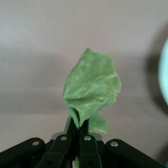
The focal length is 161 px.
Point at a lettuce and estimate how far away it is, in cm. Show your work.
Pixel: (91, 88)
Edges: (80, 126), (103, 53)
Apparent size = √((103 - 80)² + (126 - 53)²) = 77 px
Actual size ≈ 6.5 cm
Depth = focal length × actual size / apparent size = 161 × 6.5 / 77 = 13.6 cm
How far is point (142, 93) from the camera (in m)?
0.269
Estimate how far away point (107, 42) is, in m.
0.256
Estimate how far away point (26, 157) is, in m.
0.101
